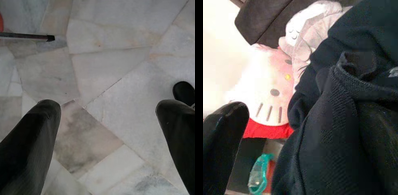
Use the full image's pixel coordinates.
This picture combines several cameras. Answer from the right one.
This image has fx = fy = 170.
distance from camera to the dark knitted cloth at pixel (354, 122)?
8.7 centimetres.

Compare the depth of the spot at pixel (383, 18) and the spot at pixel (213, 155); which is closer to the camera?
The spot at pixel (213, 155).

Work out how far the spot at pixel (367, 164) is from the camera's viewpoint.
7.7 centimetres.

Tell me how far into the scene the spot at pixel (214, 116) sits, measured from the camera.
7.3 centimetres.

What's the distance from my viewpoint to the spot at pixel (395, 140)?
6.6 centimetres.

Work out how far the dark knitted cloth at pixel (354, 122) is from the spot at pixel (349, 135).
0.9 centimetres.

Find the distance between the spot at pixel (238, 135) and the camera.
8.6 centimetres.

